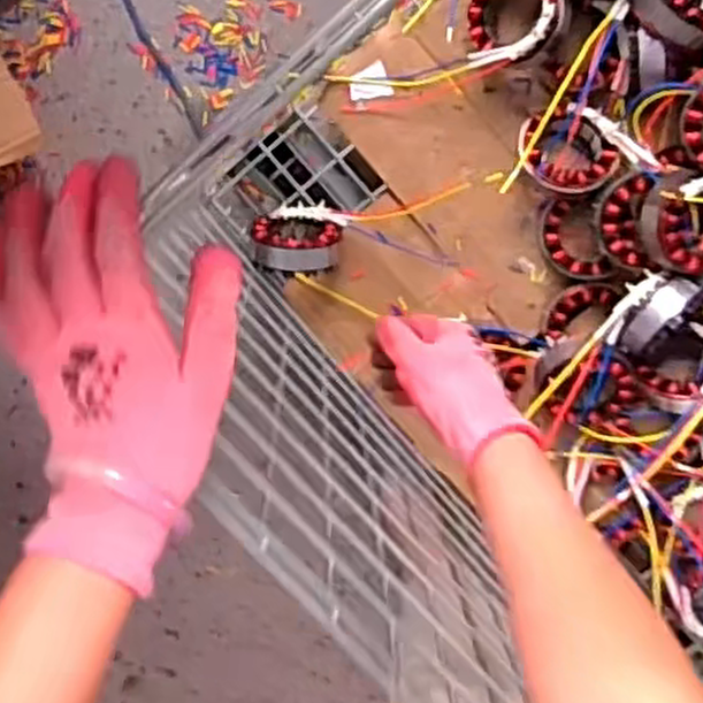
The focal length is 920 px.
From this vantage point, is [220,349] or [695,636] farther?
[695,636]

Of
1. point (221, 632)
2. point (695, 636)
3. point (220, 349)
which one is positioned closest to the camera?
point (220, 349)

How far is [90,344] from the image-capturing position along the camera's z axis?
386 millimetres

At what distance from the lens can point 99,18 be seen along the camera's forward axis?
945mm

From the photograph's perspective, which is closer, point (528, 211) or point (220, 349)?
point (220, 349)

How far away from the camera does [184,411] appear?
0.397 metres

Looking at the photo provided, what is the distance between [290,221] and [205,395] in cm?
49.2

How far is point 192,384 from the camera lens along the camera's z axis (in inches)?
15.70

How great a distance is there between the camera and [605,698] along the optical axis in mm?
401

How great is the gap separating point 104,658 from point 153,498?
6.4 centimetres

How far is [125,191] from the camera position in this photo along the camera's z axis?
381 millimetres

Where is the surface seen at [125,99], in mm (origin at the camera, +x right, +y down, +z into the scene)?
(-250, -280, 978)

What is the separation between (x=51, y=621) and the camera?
37.4cm

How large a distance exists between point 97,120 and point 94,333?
67.3 cm

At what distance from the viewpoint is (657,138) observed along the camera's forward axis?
2.829 ft

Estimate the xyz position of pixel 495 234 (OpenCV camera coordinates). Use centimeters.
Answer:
(13.6, -11.5, 88.1)

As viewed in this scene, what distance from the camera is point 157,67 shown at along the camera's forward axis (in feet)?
3.174

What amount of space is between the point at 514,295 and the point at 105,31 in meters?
0.518

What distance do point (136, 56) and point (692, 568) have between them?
0.780 meters

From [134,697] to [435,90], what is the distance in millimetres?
831

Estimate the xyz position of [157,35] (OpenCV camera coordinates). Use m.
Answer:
(-0.212, -0.345, 0.955)

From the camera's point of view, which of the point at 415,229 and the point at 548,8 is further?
the point at 415,229

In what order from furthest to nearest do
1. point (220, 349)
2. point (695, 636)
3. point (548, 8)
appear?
point (695, 636) → point (548, 8) → point (220, 349)
